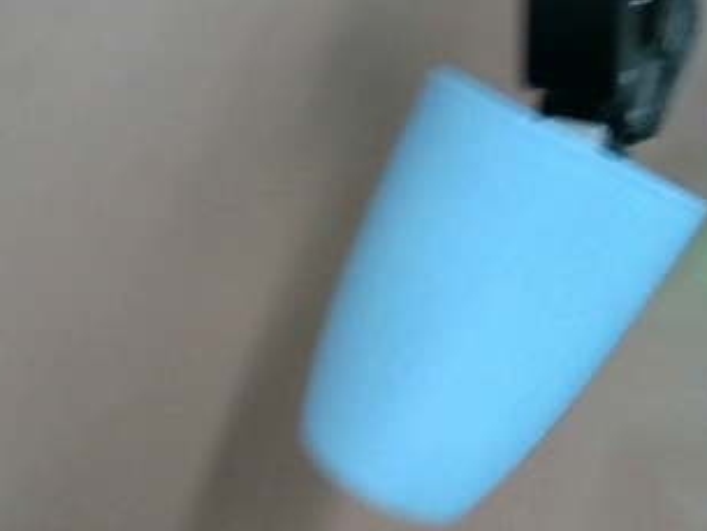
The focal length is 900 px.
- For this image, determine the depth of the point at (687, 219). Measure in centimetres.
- 25.2 cm
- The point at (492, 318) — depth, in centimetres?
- 25.7 cm
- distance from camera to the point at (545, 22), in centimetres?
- 27.2 cm
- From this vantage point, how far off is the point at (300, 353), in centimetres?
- 58.0 cm
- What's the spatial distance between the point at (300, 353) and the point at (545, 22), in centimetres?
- 34.7 cm
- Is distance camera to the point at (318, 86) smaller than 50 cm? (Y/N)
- N
